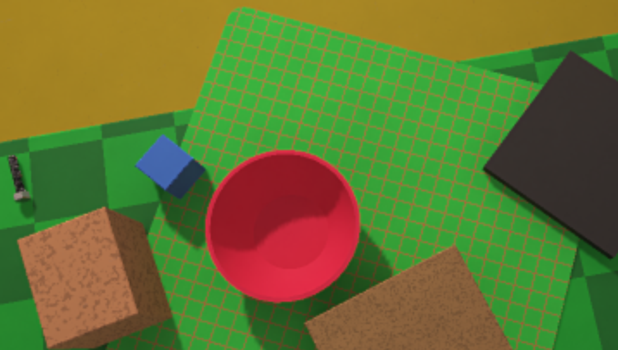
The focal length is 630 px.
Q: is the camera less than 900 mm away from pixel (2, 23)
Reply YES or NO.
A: NO.
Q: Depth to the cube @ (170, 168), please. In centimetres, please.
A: 43 cm.
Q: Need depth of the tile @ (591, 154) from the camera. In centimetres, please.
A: 41 cm.
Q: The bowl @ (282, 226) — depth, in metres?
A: 0.43 m.
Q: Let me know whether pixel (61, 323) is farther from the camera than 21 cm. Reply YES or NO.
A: YES.
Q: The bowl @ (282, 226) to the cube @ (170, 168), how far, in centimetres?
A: 8 cm.
